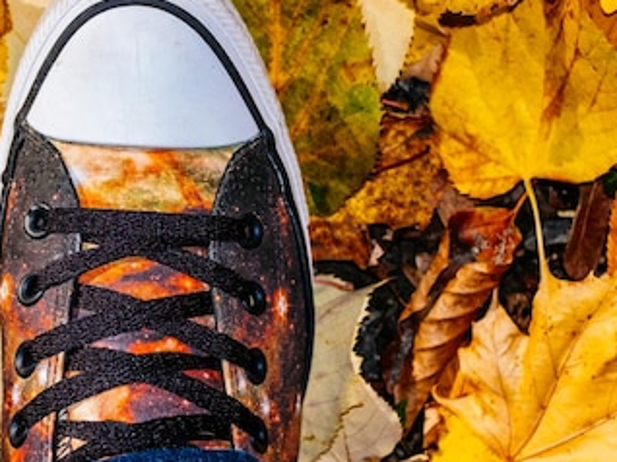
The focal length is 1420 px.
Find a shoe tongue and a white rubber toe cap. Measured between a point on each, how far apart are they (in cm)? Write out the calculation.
Shoe tongue: pixel (142, 274), depth ≈ 46.8 cm
White rubber toe cap: pixel (140, 86), depth ≈ 48.3 cm
Offset in the image plane ≈ 6.4 cm
Depth offset = 48.3 − 46.8 = 1.5 cm
Distance = √(offset in the image plane² + depth offset²) = √(6.4² + 1.5²) = 6.6 cm
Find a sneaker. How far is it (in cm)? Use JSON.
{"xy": [148, 233], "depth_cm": 46.8}
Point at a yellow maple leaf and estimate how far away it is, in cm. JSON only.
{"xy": [598, 433], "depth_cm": 45.6}
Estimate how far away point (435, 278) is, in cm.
50.7
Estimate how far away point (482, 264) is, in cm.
48.9
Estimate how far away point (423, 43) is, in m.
0.490
